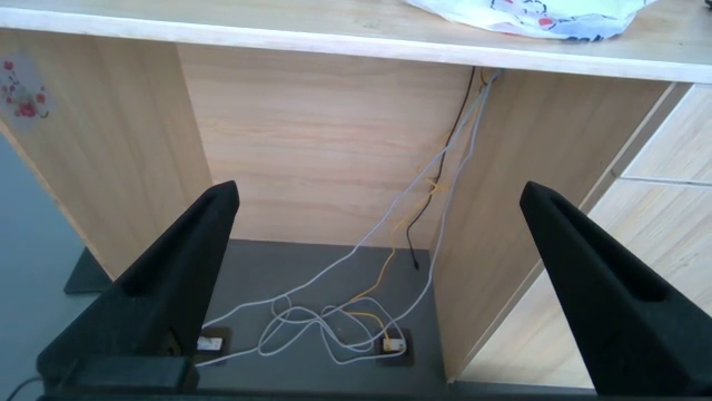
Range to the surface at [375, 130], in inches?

Roughly 39.8 inches

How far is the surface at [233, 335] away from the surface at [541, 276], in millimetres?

Roughly 873 millimetres

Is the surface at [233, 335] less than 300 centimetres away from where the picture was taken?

Yes

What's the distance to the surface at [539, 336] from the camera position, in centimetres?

Roughly 83.2 centimetres

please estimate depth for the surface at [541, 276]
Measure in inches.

Roughly 25.9 inches

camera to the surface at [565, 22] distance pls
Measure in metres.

Roughly 0.382 metres

